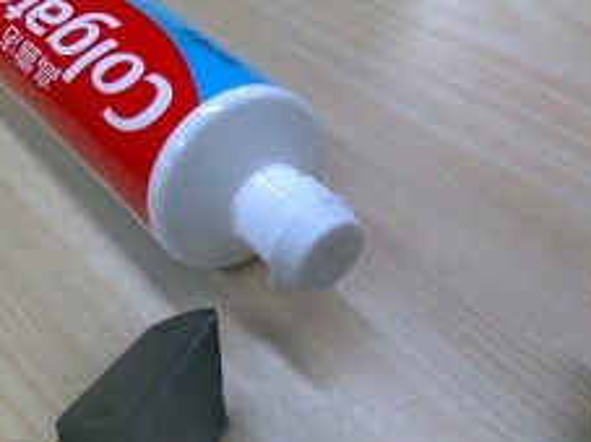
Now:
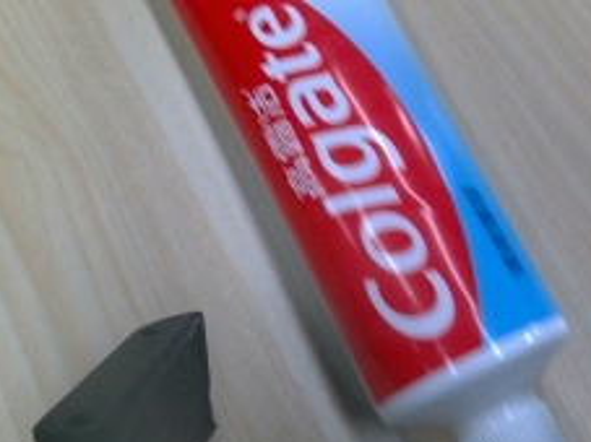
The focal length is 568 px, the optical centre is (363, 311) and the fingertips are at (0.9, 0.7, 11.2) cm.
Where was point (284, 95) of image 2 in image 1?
[22, 24]
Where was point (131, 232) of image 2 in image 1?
out of view
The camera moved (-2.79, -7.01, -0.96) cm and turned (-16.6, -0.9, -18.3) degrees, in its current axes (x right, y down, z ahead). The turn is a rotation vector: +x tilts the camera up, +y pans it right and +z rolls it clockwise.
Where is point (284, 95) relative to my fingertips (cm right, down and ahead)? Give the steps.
Match in image 1: (22, 24)
Lens distortion: small
Without the rotation = (22, 24) rotated by (16.6, 0.9, 18.3) degrees = (111, -348)
Disparity in y = -348 - 95 = -443 px
Pixels from centre = -348 - 311 = -659 px
Depth = (focal length × move down - pixels from centre × move ahead) / disparity = (568 × (-7.01) - (-659) × (-0.96)) / (-443) = (-3981.68 - 632.64) / (-443) = -4614.32 / (-443) = 10.4 cm
Right of the camera = (x - centre x) × depth / focal length = (284 - 363) × 10.4 / 568 = -1.4 cm
Down from the camera = (y - centre y) × depth / focal length = (95 - 311) × 10.4 / 568 = -4.0 cm
Offset = (right, down, depth) - fingertips = (-1.4, -4.0, 10.4) - (0.9, 0.7, 11.2) = (-2.3, -4.7, -0.8) cm
Between the fingers? no
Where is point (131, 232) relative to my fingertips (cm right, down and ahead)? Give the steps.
Match in image 1: out of view, so can't triangulate
Estimated depth ≈ 12.5 cm
Right of the camera = (x - centre x) × depth / focal length = (131 - 363) × 12.5 / 568 = -5.1 cm
Down from the camera = (y - centre y) × depth / focal length = (232 - 311) × 12.5 / 568 = -1.7 cm
Offset = (right, down, depth) - fingertips = (-5.1, -1.7, 12.5) - (0.9, 0.7, 11.2) = (-6.0, -2.4, 1.3) cm
Between the fingers? no
